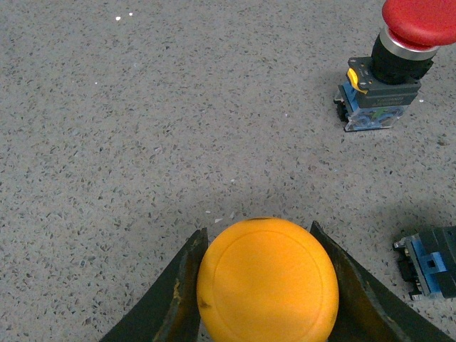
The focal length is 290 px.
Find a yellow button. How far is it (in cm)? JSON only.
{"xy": [266, 288], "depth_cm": 7.2}
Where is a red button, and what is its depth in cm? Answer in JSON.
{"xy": [422, 21], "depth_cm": 12.6}
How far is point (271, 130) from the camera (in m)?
0.190
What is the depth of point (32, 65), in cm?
21.8
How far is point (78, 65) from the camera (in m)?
0.218
